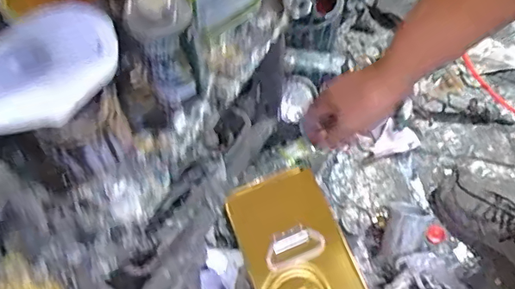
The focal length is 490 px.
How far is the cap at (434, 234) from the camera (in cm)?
95.9
